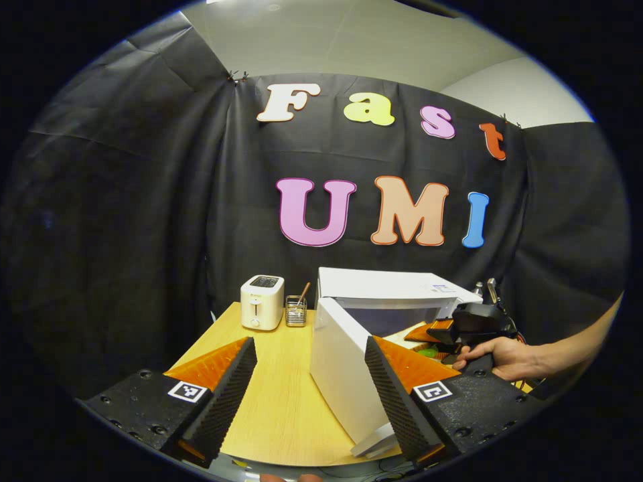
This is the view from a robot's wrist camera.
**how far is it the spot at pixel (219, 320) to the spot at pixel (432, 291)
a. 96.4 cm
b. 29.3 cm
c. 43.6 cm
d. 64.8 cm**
d

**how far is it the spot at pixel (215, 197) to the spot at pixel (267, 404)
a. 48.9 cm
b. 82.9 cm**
b

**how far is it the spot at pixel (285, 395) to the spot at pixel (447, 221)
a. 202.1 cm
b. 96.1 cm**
b

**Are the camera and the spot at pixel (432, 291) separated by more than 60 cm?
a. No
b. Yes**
a

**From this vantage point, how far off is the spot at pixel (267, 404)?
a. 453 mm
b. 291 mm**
b

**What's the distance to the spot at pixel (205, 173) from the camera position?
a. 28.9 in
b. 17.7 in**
a

